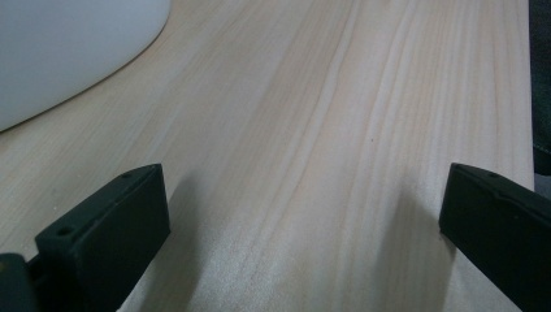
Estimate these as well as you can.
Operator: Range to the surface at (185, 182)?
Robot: 4.1 inches or so.
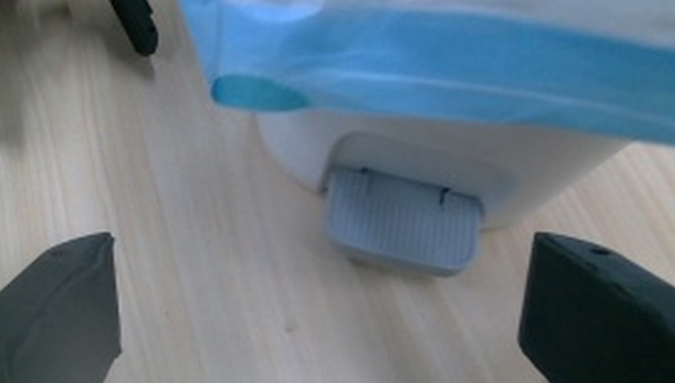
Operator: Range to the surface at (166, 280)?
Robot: 9.5 inches or so.
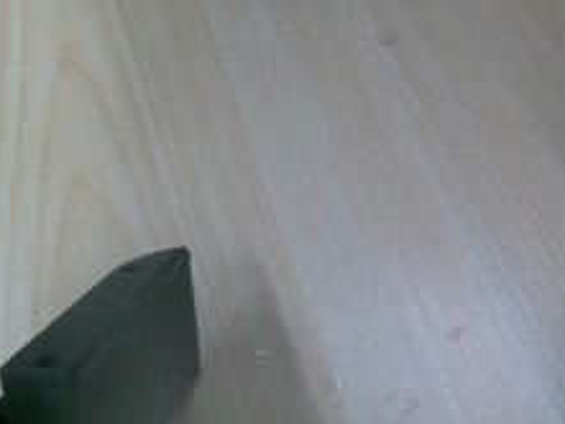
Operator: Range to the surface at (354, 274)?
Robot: 4.3 inches or so.
